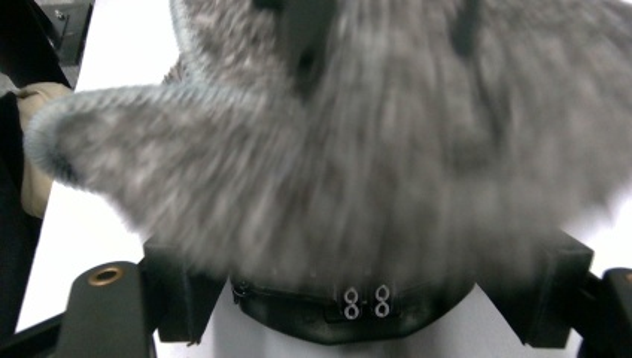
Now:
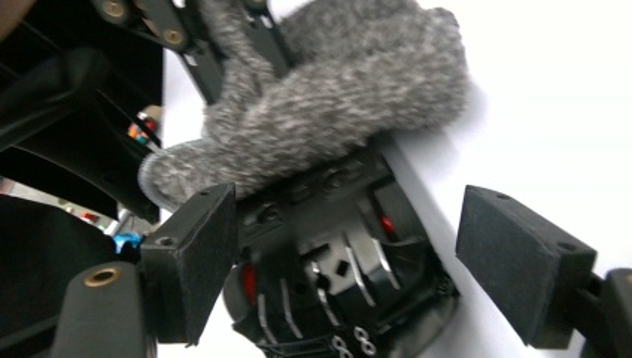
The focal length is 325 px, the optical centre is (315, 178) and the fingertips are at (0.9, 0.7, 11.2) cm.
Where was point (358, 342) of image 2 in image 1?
[375, 300]
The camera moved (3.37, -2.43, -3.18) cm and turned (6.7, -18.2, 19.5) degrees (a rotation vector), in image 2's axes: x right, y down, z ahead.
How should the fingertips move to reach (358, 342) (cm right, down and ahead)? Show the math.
Same point in image 1: (375, 300)
Lens distortion: small
With the camera's turn undone = (375, 300) rotated by (-6.7, 18.2, -19.5) degrees = (553, 314)
Disparity in x = 553 - 358 = 195 px
Pixels from centre = 553 - 315 = 238 px
Depth = (focal length * move right - pixels from centre * move ahead) / disparity = (325 * 3.37 - 238 * (-3.18)) / 195 = (1095.25 - (-756.84)) / 195 = 1852.09 / 195 = 9.5 cm
Right of the camera = (x - centre x) * depth / focal length = (358 - 315) * 9.5 / 325 = 1.3 cm
Down from the camera = (y - centre y) * depth / focal length = (342 - 178) * 9.5 / 325 = 4.8 cm
Offset = (right, down, depth) - fingertips = (1.3, 4.8, 9.5) - (0.9, 0.7, 11.2) = (0.4, 4.1, -1.7) cm
Between the fingers? no
